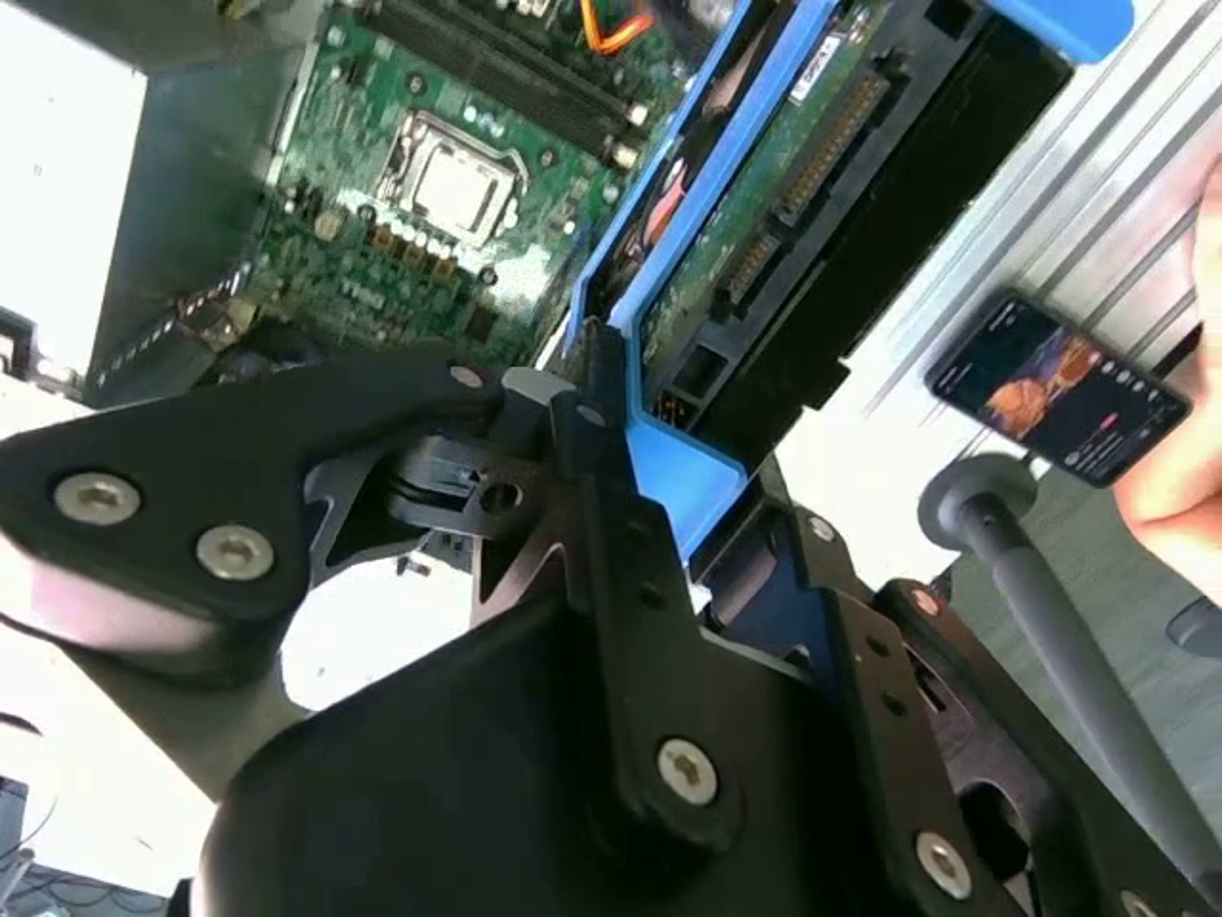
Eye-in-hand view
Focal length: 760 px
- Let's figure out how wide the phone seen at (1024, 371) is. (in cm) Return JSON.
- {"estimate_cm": 7.6}
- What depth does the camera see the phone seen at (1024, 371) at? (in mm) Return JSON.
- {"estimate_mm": 463}
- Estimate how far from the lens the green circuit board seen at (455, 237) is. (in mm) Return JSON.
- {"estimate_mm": 423}
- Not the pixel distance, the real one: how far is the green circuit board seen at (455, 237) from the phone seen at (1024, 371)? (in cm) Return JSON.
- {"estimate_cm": 35.2}
